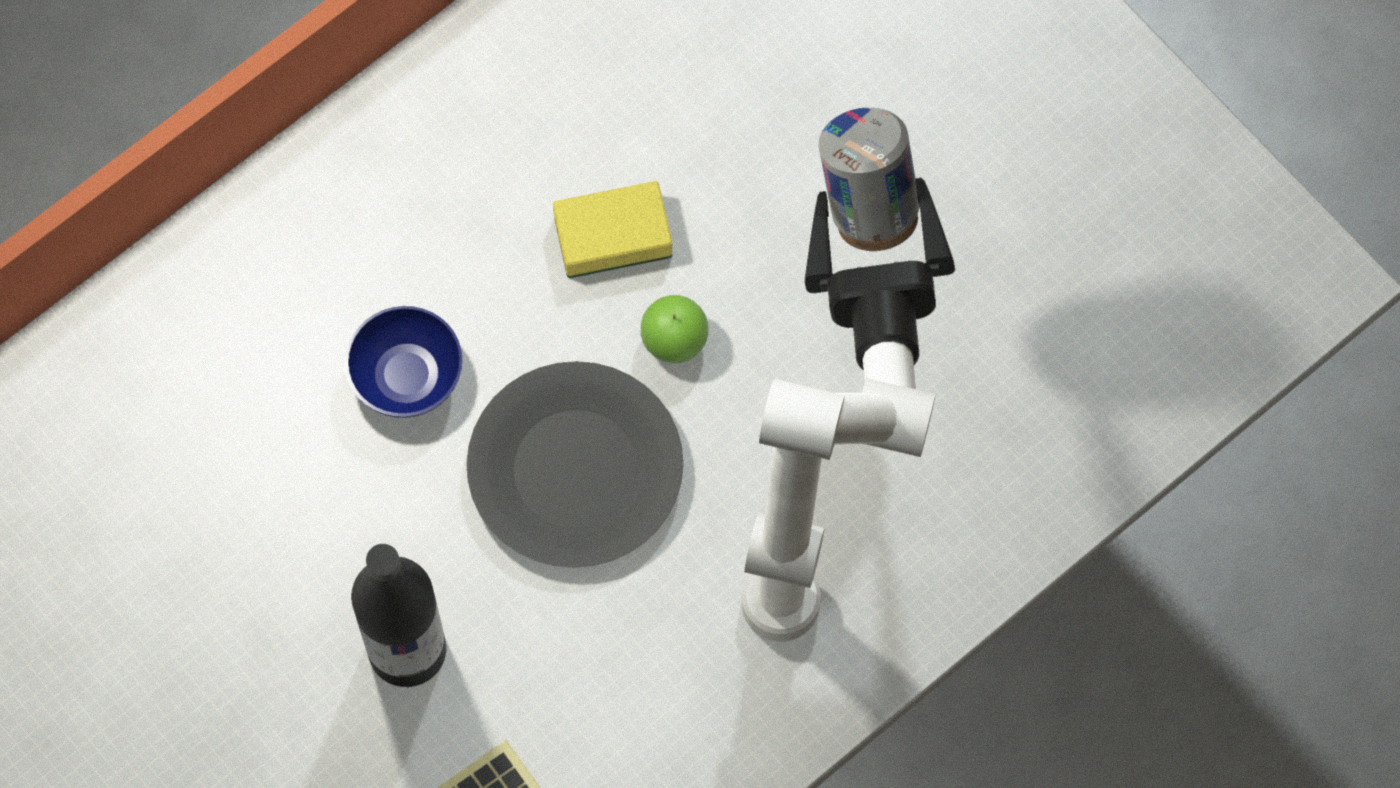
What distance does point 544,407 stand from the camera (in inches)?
147.66

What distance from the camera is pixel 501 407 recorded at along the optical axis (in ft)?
12.272

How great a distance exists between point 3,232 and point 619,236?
3.449ft

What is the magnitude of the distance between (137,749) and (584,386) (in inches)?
21.97

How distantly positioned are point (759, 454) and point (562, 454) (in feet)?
0.633

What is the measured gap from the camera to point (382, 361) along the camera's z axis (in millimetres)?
3770

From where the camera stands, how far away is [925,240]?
3483 millimetres

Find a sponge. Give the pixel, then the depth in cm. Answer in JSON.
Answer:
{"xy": [612, 229], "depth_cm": 377.8}

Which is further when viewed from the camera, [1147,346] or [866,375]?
[1147,346]

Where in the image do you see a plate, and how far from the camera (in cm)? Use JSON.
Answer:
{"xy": [574, 464], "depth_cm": 373.5}

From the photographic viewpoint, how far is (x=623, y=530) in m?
3.704

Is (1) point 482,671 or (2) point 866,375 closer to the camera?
(2) point 866,375

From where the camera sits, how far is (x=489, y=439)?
373.2 cm

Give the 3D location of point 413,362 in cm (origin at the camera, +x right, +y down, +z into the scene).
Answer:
(-28.3, -3.1, 377.0)

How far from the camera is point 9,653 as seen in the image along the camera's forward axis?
144.74 inches

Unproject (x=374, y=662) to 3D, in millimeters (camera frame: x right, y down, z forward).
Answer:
(-309, 255, 3620)

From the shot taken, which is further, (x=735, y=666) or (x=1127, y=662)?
(x=1127, y=662)

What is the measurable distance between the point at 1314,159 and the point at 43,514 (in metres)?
1.650

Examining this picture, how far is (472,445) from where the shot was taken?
3.724m
